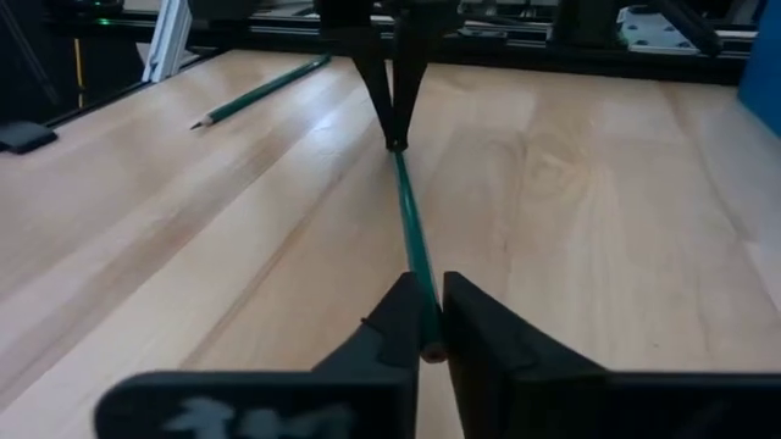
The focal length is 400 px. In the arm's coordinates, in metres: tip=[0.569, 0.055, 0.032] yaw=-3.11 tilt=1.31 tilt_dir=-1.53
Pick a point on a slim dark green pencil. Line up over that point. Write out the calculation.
Slim dark green pencil: pixel (432, 346)
Where the gripper would land: (427, 362)
Offset right in the image ≈ -0.001 m
Offset up in the image ≈ -0.021 m (measured in the arm's xy plane; from this camera angle, the point appears above the landing spot)
Image right, in the arm's axes = (cos(yaw), sin(yaw)) = (cos(-3.11), sin(-3.11)) = (-1.000, -0.032)
Image up, in the arm's axes = (-sin(yaw), cos(yaw)) = (0.032, -1.000)
Move = offset right × image right + offset up × image up = -0.001 × (-1.000, -0.032) + (-0.021) × (0.032, -1.000) = (0.000, 0.021) m
Goal = tip + move = (0.569, 0.055) + (0.000, 0.021) = (0.569, 0.076) m
Distance to move = √(0.000² + 0.021²) = 0.021 m
Lined up before moving (within 0.02 m)? 0.021 ≥ 0.02, so no
